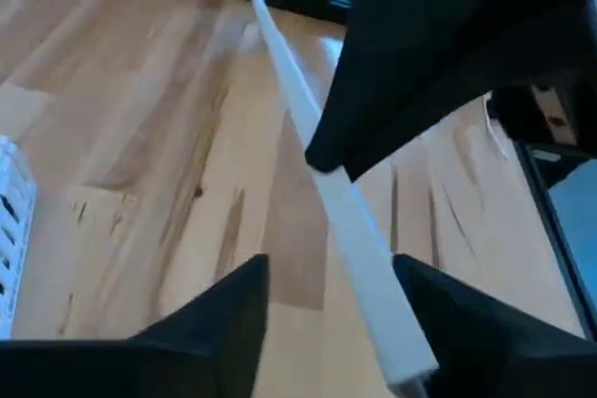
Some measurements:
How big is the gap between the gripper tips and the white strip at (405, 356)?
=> Around 43 mm to the white strip at (405, 356).
